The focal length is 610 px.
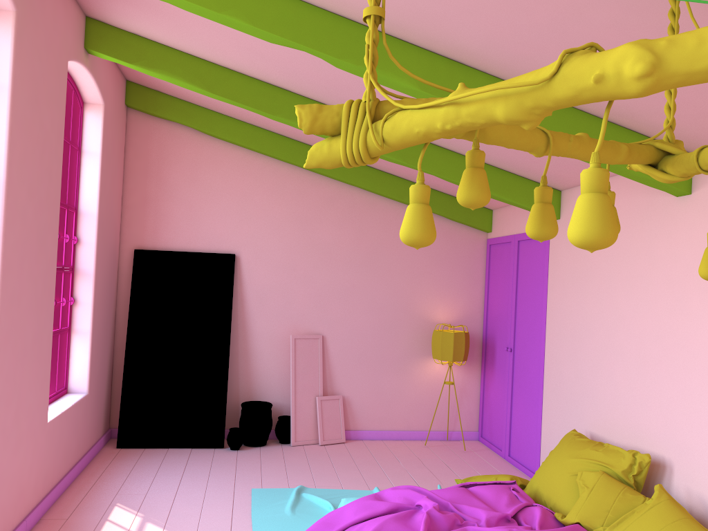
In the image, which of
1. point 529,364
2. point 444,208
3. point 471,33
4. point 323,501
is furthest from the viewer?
point 444,208

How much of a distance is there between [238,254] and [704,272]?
5.89 m

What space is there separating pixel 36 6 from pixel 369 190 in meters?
4.19

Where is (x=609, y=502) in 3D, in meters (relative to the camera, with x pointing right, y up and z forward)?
(1.71, -1.54, 4.10)

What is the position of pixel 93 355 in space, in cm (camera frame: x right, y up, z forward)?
(-263, -84, 619)

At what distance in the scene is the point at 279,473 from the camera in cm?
608

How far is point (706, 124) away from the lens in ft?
12.3

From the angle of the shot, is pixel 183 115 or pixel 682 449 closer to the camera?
pixel 682 449

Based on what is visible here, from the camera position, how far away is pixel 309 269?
7488 mm

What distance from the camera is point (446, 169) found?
5.83 meters

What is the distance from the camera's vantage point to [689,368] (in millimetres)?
4154

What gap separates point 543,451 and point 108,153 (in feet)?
17.7

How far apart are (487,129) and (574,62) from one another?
1.99 feet

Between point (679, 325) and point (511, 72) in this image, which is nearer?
point (511, 72)

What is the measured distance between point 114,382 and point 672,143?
6.47 m

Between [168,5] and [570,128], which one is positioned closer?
[570,128]

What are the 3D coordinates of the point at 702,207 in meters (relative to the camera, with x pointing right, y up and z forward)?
(2.34, 0.44, 4.12)

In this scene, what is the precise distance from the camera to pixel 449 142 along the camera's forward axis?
561 centimetres

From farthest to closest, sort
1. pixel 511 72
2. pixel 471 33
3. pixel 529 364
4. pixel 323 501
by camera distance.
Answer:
pixel 529 364 → pixel 323 501 → pixel 511 72 → pixel 471 33

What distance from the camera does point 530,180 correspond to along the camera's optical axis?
5974 mm

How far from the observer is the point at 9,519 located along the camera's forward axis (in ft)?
13.6

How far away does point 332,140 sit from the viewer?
1821 mm

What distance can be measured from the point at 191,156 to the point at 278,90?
2.12m
